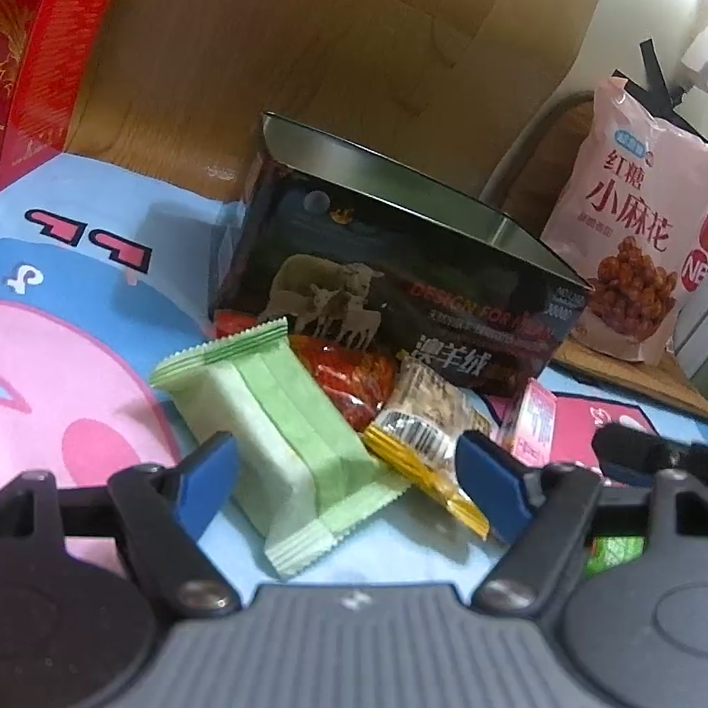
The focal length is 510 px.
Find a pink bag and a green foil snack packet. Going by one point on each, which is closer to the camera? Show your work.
Pink bag: at (643, 207), depth ≈ 40.3 cm
Green foil snack packet: at (310, 481), depth ≈ 16.1 cm
Comparison: 16.1 < 40.3
Closer: green foil snack packet
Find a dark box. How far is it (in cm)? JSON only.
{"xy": [344, 242], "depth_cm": 22.4}
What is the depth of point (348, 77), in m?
0.369
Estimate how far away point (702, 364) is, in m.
0.599
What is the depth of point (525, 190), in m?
0.463
